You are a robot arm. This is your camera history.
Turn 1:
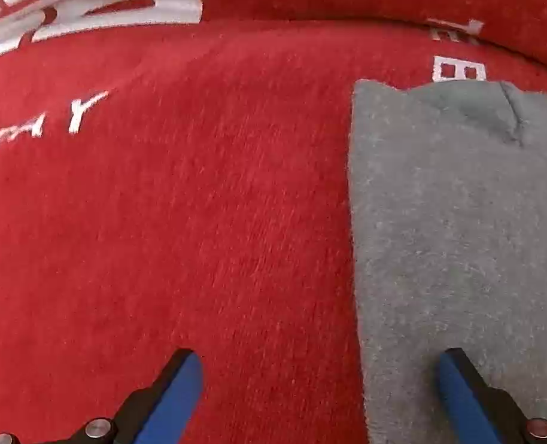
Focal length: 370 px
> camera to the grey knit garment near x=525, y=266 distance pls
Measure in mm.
It's about 119mm away.
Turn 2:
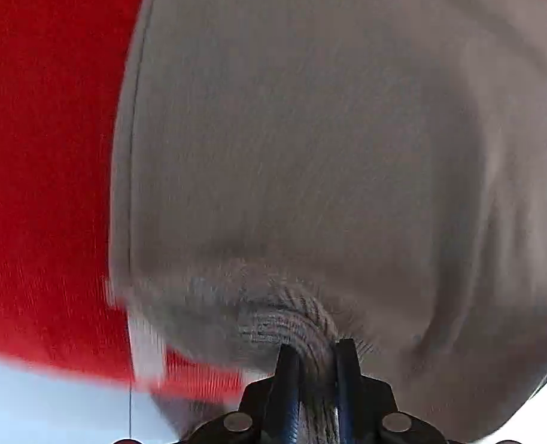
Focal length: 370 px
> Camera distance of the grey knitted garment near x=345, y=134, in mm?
169mm from the camera.
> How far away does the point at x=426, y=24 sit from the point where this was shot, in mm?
Estimated at 192mm.
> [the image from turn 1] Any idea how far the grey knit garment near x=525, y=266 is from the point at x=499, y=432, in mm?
Somewhere around 79mm.
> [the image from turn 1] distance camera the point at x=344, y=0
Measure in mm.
That's 210mm.
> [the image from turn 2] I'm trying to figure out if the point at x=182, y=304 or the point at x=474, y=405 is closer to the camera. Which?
The point at x=182, y=304, by the look of it.
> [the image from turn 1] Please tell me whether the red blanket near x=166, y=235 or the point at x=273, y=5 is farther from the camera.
The point at x=273, y=5 is deeper.
